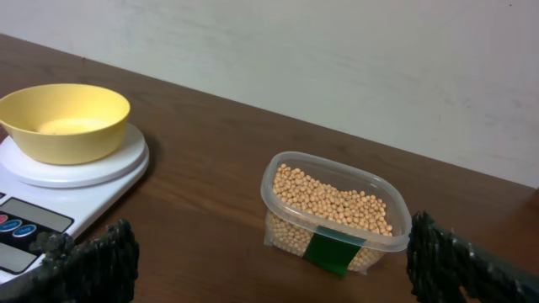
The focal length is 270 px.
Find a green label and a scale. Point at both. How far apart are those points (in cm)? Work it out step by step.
Green label: pixel (330, 252), depth ≈ 27.6 cm
Scale: pixel (56, 197), depth ≈ 26.6 cm
Difference in the image plane ≈ 27.7 cm
Depth difference = 27.6 − 26.6 = 1.0 cm
Distance = √(difference in the image plane² + depth difference²) = √(27.7² + 1.0²) = 27.7 cm
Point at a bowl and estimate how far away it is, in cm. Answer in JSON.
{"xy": [62, 119], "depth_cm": 33.1}
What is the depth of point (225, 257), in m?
0.276
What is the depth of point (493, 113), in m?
0.539
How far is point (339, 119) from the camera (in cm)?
59.9
